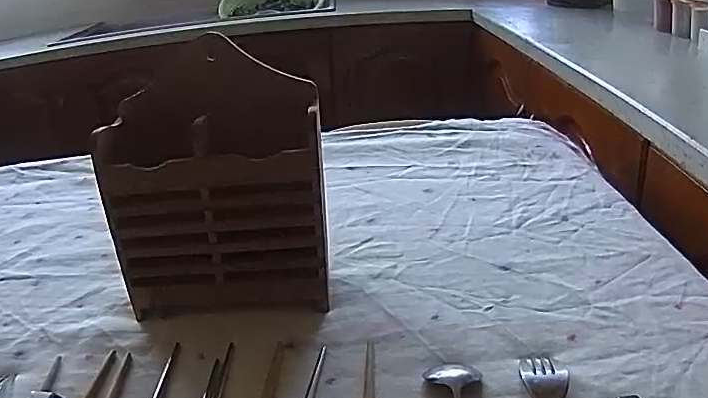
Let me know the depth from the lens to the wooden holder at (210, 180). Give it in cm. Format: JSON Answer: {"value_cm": 38.5}
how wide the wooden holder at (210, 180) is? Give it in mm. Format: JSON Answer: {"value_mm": 148}
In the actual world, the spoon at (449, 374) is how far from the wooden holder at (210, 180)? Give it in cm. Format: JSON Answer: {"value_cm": 19.0}
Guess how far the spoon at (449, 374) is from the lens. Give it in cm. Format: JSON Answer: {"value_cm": 35.1}
